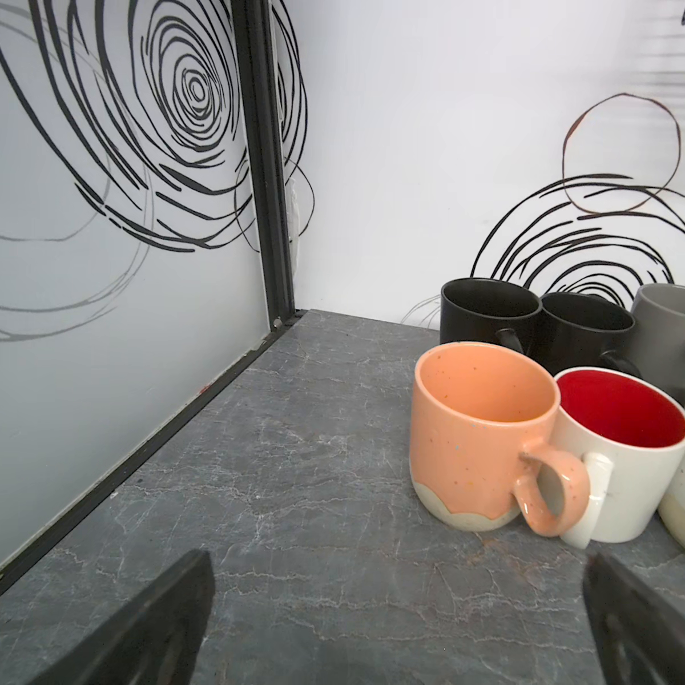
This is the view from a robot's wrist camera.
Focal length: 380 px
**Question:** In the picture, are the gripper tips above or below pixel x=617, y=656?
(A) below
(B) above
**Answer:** (B) above

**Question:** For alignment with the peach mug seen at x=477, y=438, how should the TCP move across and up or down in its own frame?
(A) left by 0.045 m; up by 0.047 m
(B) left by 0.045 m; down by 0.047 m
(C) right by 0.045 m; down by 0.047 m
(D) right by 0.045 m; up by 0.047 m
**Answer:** (C) right by 0.045 m; down by 0.047 m

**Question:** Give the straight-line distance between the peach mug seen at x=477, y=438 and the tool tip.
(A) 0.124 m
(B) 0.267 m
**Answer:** (A) 0.124 m

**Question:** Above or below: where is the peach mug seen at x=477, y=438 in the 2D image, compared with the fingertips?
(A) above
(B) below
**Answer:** (A) above

